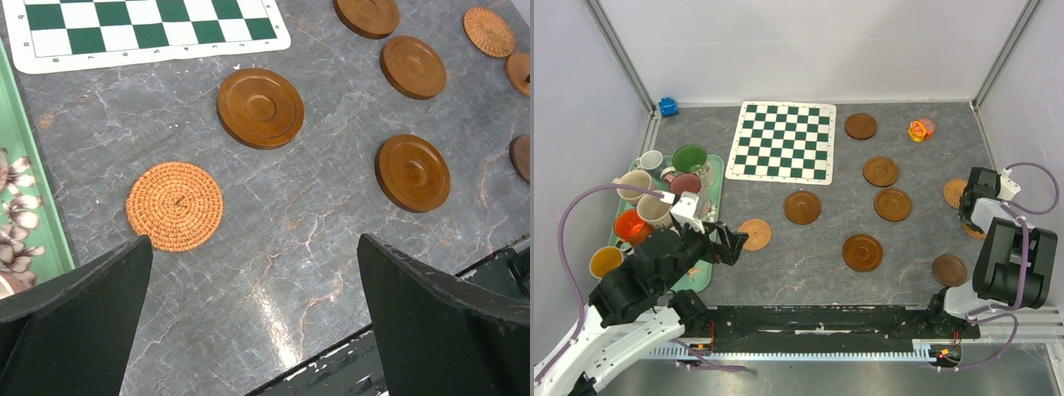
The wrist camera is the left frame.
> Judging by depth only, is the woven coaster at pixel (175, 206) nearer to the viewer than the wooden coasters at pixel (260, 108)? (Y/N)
Y
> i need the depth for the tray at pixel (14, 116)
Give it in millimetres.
357 mm
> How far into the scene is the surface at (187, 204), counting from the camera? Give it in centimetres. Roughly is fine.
38 cm
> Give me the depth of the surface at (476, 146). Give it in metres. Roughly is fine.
0.54 m
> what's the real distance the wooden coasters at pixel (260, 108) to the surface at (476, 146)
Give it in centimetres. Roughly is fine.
34 cm
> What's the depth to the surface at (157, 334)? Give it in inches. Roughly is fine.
13 in
